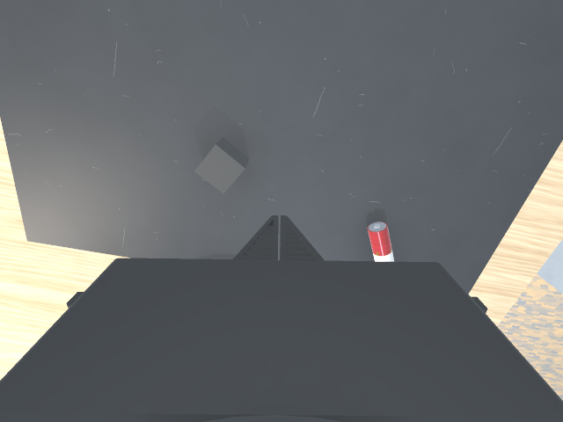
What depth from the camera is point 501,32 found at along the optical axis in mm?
239

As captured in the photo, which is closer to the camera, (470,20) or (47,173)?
(470,20)

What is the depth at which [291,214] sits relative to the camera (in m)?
0.31

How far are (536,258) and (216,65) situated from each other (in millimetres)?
413

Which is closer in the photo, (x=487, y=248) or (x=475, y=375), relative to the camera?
(x=475, y=375)

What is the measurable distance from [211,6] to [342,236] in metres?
0.25

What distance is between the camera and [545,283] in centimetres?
134.2

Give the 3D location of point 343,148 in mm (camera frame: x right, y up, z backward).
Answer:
(62, 62, -282)

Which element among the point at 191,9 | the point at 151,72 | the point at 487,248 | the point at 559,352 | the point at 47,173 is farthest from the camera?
the point at 559,352

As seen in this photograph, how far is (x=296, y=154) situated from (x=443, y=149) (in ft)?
0.48

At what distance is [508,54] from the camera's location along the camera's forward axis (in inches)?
9.69

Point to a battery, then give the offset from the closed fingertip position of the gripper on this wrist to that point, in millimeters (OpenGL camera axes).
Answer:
[380,242], offset (107, -24, -160)

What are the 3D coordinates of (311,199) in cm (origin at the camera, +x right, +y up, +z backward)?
(3.3, 1.3, -30.6)

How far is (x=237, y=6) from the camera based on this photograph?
0.23 metres

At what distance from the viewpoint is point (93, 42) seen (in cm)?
24.5

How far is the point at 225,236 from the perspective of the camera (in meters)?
0.33

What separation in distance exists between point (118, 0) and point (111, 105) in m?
0.09

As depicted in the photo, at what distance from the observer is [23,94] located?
0.864ft
